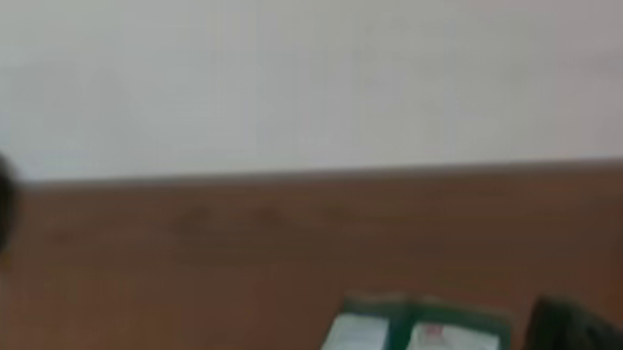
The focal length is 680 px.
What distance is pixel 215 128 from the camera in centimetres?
76.6

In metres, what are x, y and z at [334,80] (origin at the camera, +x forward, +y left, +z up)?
(0.762, -0.023, 0.105)

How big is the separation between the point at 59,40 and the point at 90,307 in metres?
0.281

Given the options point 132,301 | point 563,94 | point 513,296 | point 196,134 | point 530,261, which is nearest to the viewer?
point 132,301

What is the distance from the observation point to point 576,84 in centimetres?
82.4

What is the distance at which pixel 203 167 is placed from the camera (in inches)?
31.11

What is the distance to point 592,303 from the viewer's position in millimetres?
664

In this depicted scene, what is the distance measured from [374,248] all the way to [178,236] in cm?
19.6

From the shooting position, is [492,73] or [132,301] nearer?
[132,301]

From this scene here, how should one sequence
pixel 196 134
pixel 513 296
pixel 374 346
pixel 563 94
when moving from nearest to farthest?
1. pixel 374 346
2. pixel 513 296
3. pixel 196 134
4. pixel 563 94

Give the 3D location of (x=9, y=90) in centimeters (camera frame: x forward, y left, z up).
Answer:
(69.1, 32.9, 9.1)

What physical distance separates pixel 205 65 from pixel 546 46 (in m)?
0.372

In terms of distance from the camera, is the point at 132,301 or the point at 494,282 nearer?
the point at 132,301

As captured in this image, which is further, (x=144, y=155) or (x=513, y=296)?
(x=144, y=155)

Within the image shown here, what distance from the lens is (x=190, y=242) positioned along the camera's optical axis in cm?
68.9

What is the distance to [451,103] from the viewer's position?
0.807 m

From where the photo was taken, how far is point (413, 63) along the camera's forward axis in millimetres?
770

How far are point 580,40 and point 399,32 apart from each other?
20.0cm

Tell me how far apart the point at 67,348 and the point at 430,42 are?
0.485 metres

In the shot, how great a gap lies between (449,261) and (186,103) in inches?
12.37

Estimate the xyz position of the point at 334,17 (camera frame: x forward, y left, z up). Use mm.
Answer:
(722, -22, 166)

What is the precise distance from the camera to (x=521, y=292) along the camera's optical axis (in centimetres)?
67.0

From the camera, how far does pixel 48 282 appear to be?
620 millimetres
